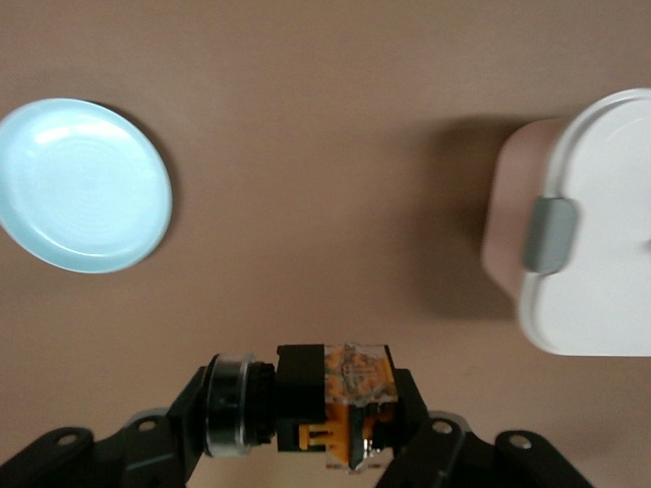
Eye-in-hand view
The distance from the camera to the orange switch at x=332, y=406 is 4.9 inches.
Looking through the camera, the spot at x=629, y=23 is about 16.7 inches away.
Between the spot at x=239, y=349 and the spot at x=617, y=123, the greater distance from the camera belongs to the spot at x=239, y=349.
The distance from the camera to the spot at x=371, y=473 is 23.4 inches.
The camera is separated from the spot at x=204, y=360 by 20.0 inches.
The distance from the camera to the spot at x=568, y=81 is 17.2 inches.
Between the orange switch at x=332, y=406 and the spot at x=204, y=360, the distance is 16.9 inches.
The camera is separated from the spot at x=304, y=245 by 18.6 inches.
